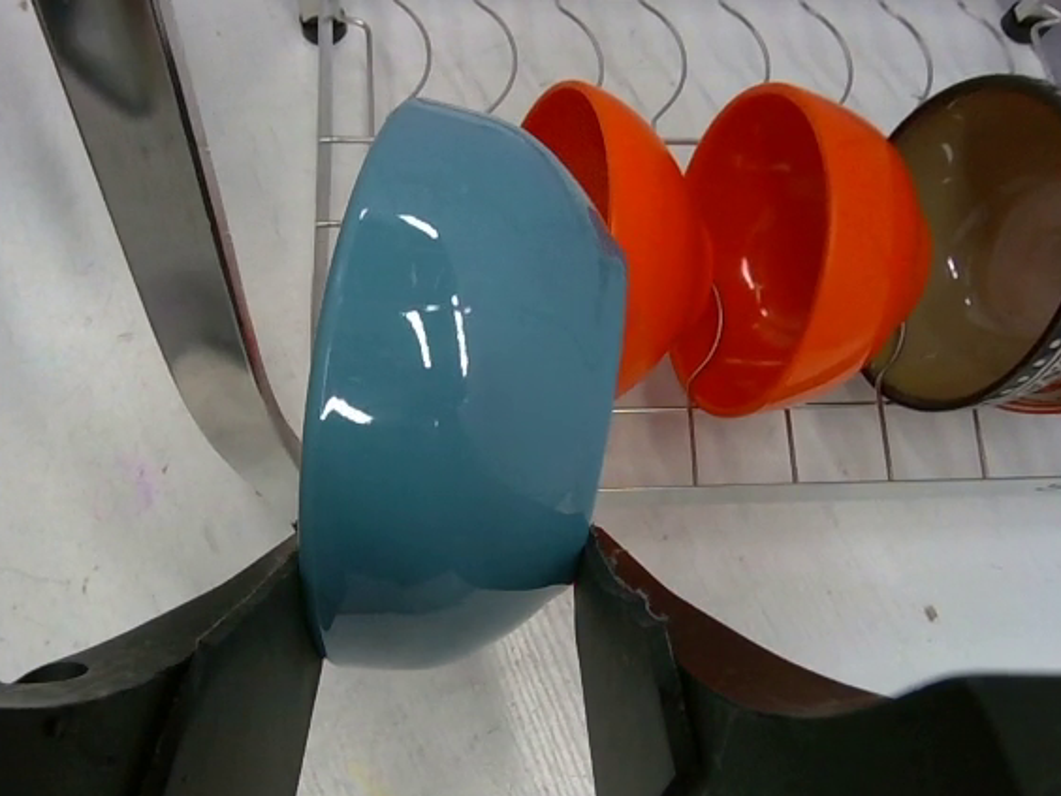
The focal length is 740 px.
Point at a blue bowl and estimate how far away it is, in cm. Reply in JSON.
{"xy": [473, 315], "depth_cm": 10.5}
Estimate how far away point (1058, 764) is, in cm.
3.2
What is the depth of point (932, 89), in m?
0.385
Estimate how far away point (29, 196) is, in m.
0.348
